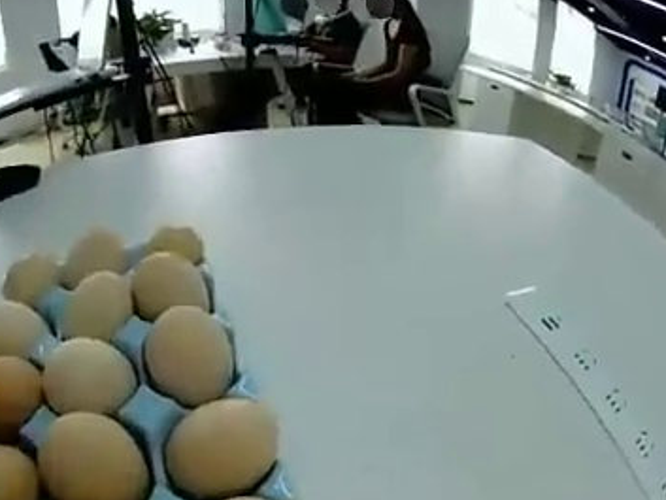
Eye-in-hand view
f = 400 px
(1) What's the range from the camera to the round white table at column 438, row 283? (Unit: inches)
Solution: 12.2
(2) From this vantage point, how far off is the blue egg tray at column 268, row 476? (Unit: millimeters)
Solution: 130
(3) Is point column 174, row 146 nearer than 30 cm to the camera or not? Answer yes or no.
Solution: No.
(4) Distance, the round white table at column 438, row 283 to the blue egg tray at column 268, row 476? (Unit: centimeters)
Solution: 21.7
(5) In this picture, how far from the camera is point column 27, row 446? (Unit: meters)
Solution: 0.112
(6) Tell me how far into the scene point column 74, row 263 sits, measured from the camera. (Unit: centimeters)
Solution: 20.7
